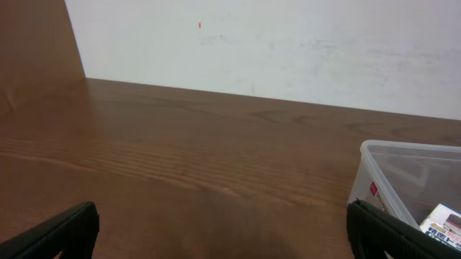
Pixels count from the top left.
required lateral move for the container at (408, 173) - Right
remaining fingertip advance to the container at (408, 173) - 17.0 cm
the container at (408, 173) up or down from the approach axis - Down
